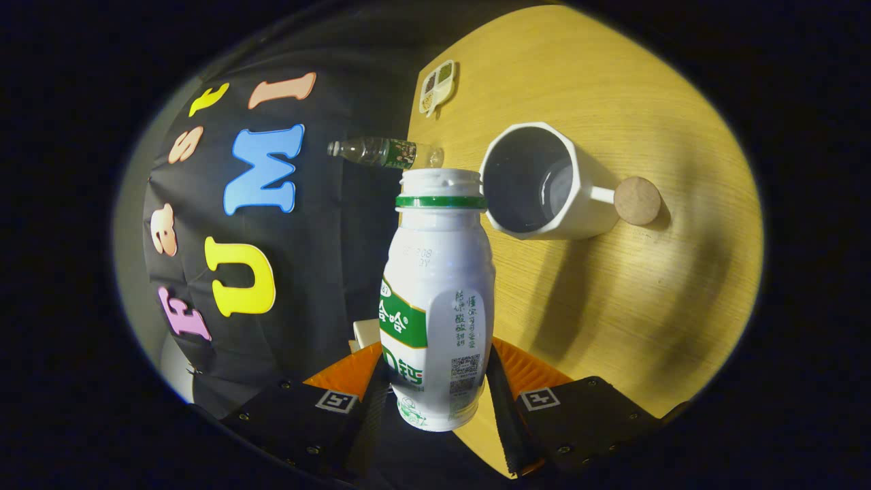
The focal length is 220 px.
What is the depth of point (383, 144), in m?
0.350
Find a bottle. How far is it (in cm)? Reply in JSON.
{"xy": [439, 273], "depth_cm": 8.1}
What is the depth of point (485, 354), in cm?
9.3
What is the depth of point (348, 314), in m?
0.696
